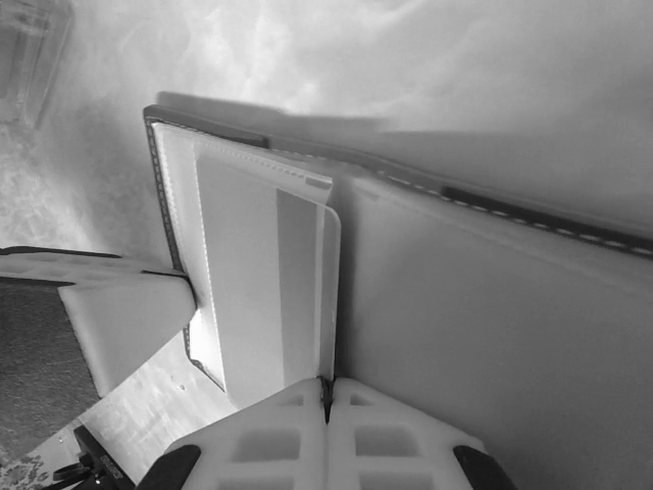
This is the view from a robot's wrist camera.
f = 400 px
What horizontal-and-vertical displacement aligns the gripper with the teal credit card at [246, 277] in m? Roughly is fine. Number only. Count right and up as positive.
-0.02, +0.02
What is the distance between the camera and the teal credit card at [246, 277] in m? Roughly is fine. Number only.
0.11
